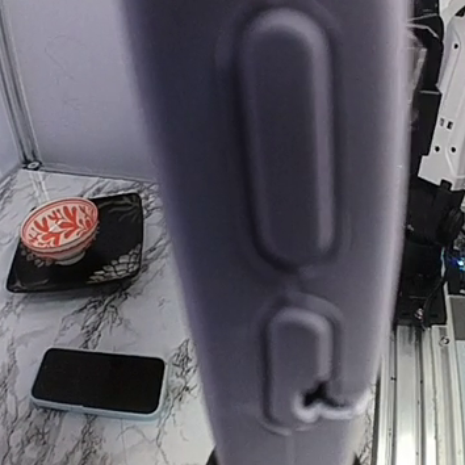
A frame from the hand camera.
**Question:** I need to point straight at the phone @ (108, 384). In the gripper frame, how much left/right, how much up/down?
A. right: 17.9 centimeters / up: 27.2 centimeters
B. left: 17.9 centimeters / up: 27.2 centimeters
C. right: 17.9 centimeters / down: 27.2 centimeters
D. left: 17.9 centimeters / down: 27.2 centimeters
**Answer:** D

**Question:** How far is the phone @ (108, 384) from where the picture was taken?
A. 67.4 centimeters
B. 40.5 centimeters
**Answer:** B

